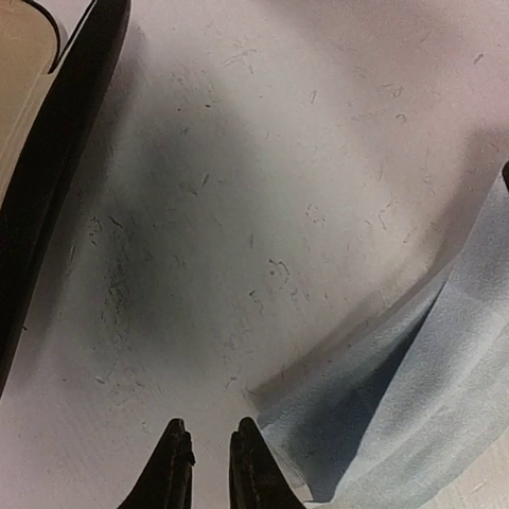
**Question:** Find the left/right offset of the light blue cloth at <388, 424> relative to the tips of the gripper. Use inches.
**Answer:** Right 2.0 in

